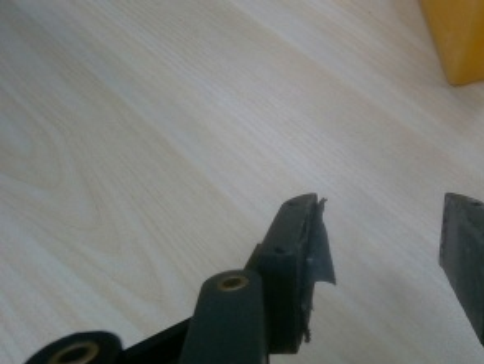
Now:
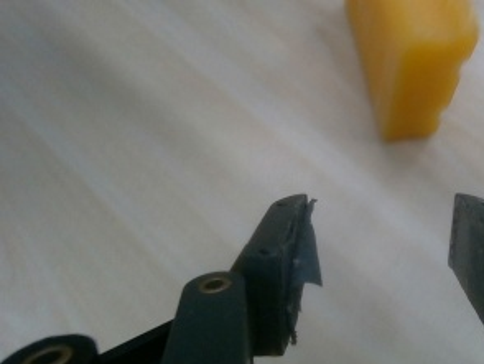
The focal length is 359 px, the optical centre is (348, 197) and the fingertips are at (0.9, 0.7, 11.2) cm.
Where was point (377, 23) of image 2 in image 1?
out of view
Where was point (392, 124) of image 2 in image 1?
[462, 67]
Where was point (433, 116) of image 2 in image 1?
out of view
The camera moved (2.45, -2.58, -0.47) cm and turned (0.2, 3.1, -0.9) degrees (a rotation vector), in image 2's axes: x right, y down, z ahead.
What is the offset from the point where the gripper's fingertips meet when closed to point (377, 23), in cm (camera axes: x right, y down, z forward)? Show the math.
In image 1: out of view, so can't triangulate
Depth by eye ≈ 15.4 cm
Right of the camera = (x - centre x) × depth / focal length = (377 - 348) × 15.4 / 359 = 1.2 cm
Down from the camera = (y - centre y) × depth / focal length = (23 - 197) × 15.4 / 359 = -7.5 cm
Offset = (right, down, depth) - fingertips = (1.2, -7.5, 15.4) - (0.9, 0.7, 11.2) = (0.3, -8.2, 4.2) cm
Between the fingers? no
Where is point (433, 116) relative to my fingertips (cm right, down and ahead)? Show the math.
In image 1: out of view, so can't triangulate
Depth by eye ≈ 16.6 cm
Right of the camera = (x - centre x) × depth / focal length = (433 - 348) × 16.6 / 359 = 3.9 cm
Down from the camera = (y - centre y) × depth / focal length = (116 - 197) × 16.6 / 359 = -3.7 cm
Offset = (right, down, depth) - fingertips = (3.9, -3.7, 16.6) - (0.9, 0.7, 11.2) = (3.0, -4.4, 5.4) cm
Between the fingers? no
